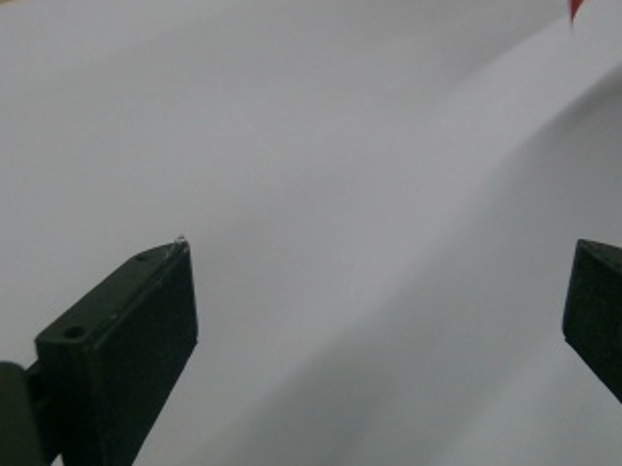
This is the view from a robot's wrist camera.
### How far is the surface at x=179, y=118 from the surface at x=142, y=311?
Options: 17.5 centimetres | 10.7 centimetres
17.5 centimetres

### Depth check: which is nearer the camera, the surface at x=94, y=242 or the surface at x=90, y=53?
Options: the surface at x=90, y=53 | the surface at x=94, y=242
the surface at x=94, y=242

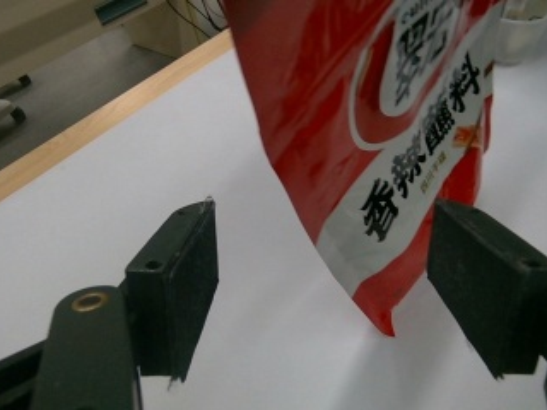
### How far is the surface at x=412, y=53 from the surface at x=289, y=99?
Options: 11.3 centimetres | 20.0 centimetres | 6.3 centimetres | 35.5 centimetres
6.3 centimetres

### Depth check: which is nearer the camera, the surface at x=339, y=222 or the surface at x=289, y=99?
Options: the surface at x=339, y=222 | the surface at x=289, y=99
the surface at x=289, y=99

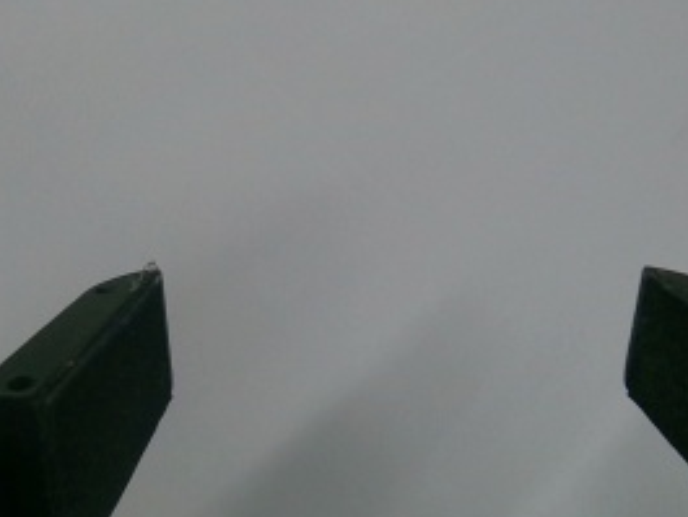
### How far is the surface at x=655, y=118 from the surface at x=297, y=398?
Options: 3.6 centimetres | 10.4 centimetres | 17.8 centimetres | 6.1 centimetres
17.8 centimetres

### Depth check: which is nearer the camera, the surface at x=655, y=118 or the surface at x=136, y=435?
Options: the surface at x=136, y=435 | the surface at x=655, y=118
the surface at x=136, y=435

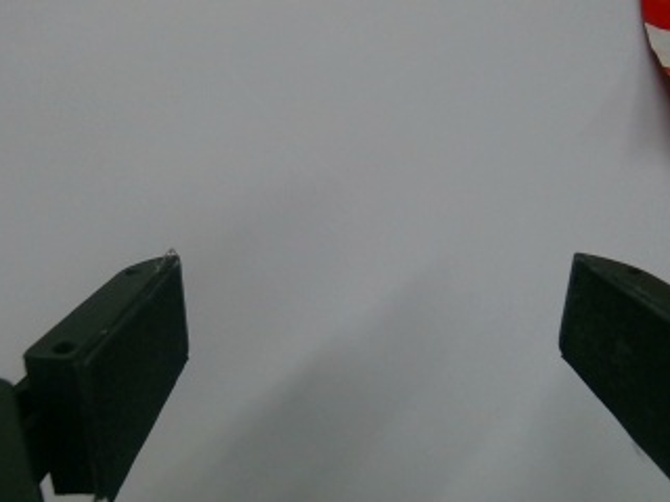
### How far is the surface at x=132, y=475 from the surface at x=359, y=176?
Options: 50.9 centimetres | 13.6 centimetres | 26.3 centimetres | 7.0 centimetres
13.6 centimetres

### Depth check: which is nearer the camera, the surface at x=359, y=176 or the surface at x=93, y=38?
Options: the surface at x=359, y=176 | the surface at x=93, y=38
the surface at x=359, y=176

